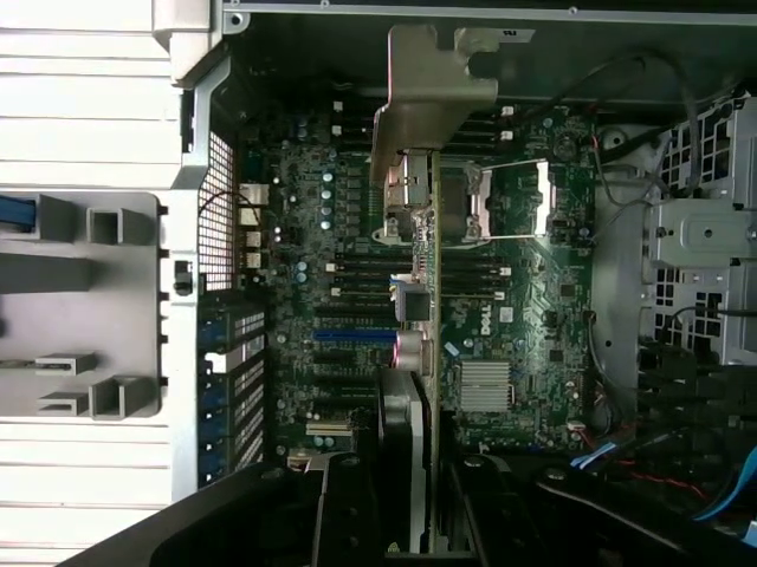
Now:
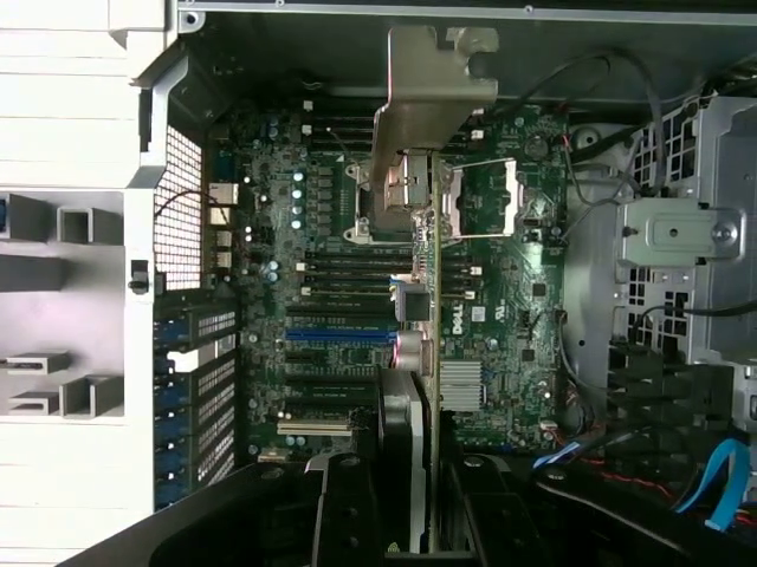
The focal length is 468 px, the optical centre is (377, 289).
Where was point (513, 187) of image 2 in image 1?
[546, 187]
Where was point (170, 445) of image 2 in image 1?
[208, 447]
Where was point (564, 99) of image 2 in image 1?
[595, 100]
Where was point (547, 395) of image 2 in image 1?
[575, 395]
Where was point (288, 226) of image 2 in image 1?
[316, 226]
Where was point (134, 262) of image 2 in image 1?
[177, 263]
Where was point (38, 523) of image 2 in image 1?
[65, 524]
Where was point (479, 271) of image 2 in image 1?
[508, 271]
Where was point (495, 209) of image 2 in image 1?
[523, 210]
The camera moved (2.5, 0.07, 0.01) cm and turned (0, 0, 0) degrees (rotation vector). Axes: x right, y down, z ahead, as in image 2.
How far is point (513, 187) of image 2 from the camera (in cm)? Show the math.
In image 1: (546, 187)
Lens distortion: small
Without the rotation = (546, 187) rotated by (0, 0, 0) degrees = (546, 187)
Parallax in x = 546 - 513 = 33 px
Pixels from centre = 546 - 377 = 169 px
Depth = (focal length * move right - pixels from centre * move ahead) / parallax = (468 * 2.5 - 169 * 0.01) / 33 = (1170 - 1.69) / 33 = 1168.31 / 33 = 35.4 cm
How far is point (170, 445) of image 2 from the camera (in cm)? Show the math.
In image 1: (208, 447)
Lens distortion: small
Without the rotation = (208, 447) rotated by (0, 0, 0) degrees = (208, 447)
Parallax in x = 208 - 170 = 38 px
Pixels from centre = 208 - 377 = -169 px
Depth = (focal length * move right - pixels from centre * move ahead) / parallax = (468 * 2.5 - (-169) * 0.01) / 38 = (1170 - (-1.69)) / 38 = 1171.69 / 38 = 30.8 cm
